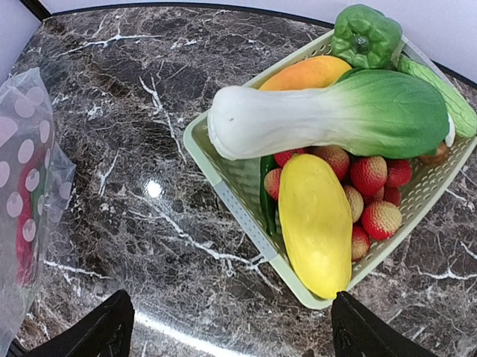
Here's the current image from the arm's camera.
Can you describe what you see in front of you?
I see a pale green basket filled with what look like toy fruits and vegetables, including a bok choy, a green bell pepper, a long yellow item and several bumpy red fruits. It sits on a dark, white-veined marble-patterned surface. At the left there is a clear plastic bag with pale dots, and dark gripper fingers show at the bottom edge.
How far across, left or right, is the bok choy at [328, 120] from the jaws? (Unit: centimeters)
right: 7 cm
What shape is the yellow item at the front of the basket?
Long and oval, with rounded ends
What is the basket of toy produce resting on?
It is resting on a dark marble-patterned surface with white veins.
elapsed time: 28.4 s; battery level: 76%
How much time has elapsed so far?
28.4 s
